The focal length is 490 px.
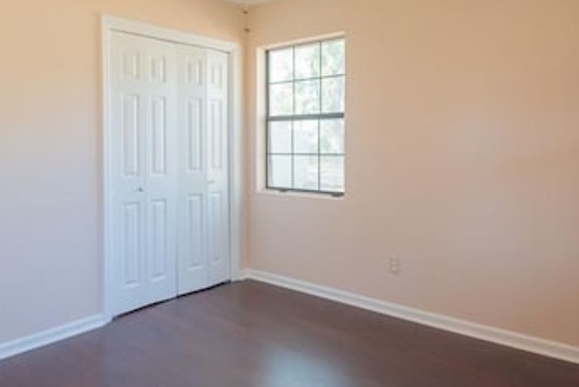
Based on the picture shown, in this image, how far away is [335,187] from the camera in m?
4.06

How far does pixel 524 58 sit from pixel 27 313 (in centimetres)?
341

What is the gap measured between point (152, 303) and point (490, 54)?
294 centimetres

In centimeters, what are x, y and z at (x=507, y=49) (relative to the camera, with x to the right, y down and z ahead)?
(132, -89, 312)

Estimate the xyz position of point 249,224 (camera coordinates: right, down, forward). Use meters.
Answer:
(-0.38, 0.28, 4.52)

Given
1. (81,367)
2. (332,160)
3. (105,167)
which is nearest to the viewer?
(81,367)

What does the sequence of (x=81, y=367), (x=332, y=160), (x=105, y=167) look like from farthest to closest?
(x=332, y=160)
(x=105, y=167)
(x=81, y=367)

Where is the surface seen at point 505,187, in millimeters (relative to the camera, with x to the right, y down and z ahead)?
(1318, -48, 3214)

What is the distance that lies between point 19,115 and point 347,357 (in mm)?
2440

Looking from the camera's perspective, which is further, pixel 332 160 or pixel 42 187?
pixel 332 160

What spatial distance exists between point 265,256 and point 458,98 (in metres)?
2.10

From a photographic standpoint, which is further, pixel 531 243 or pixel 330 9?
pixel 330 9

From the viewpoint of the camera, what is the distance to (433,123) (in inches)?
135

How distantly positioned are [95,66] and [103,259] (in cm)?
134

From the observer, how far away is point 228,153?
4286mm

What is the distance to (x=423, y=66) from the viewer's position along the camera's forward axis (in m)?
3.44

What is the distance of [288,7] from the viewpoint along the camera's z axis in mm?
4063

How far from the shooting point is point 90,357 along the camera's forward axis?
9.38ft

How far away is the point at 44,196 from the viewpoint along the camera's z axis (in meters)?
2.97

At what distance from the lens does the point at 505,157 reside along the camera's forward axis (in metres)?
3.19

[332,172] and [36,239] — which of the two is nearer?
[36,239]

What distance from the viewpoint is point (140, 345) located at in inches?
120

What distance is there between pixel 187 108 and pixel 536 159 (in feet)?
8.13
